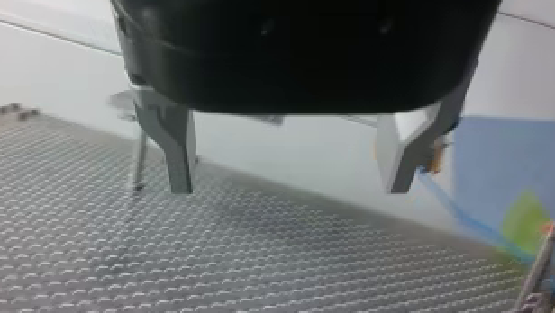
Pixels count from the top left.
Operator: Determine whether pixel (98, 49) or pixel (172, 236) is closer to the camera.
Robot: Looks like pixel (172, 236).
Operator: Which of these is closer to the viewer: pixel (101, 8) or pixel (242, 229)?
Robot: The nearer one is pixel (242, 229).
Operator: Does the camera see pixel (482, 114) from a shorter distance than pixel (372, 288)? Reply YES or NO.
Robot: NO.
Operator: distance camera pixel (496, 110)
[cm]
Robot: 113.9 cm from the camera.
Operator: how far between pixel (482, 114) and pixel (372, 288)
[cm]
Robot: roughly 73.2 cm
